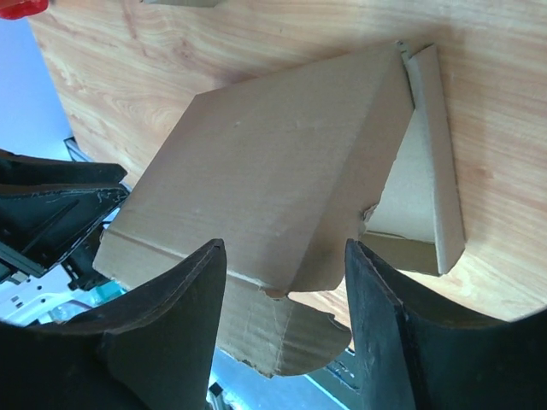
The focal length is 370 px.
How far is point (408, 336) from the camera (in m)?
0.07
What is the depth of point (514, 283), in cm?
23.1
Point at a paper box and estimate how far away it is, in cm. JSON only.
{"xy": [276, 164], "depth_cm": 18.4}
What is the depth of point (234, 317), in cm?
14.4
